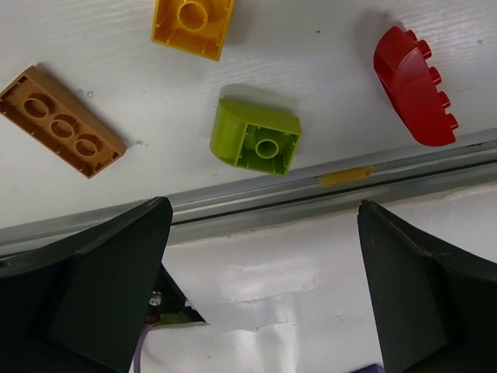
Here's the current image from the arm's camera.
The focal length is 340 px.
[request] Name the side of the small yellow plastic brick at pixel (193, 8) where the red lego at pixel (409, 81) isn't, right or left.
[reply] Left.
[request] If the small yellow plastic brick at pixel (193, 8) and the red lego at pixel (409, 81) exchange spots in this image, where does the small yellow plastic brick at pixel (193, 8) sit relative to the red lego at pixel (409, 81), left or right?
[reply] Right.
